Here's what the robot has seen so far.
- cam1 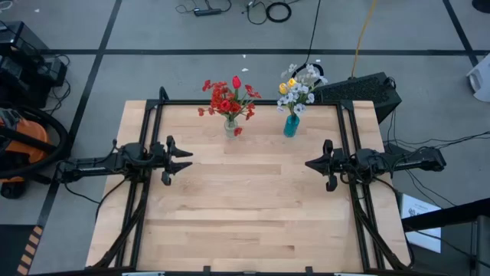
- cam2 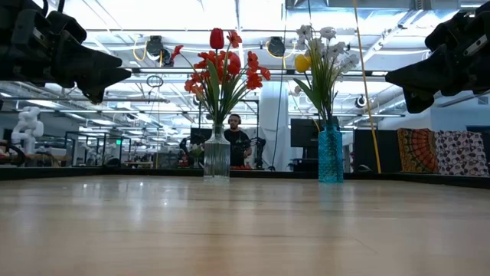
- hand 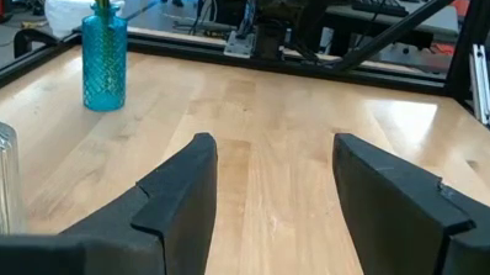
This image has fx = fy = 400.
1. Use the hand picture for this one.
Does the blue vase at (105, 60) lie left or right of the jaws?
left
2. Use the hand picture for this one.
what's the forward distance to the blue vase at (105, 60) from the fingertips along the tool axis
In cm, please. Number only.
38.5
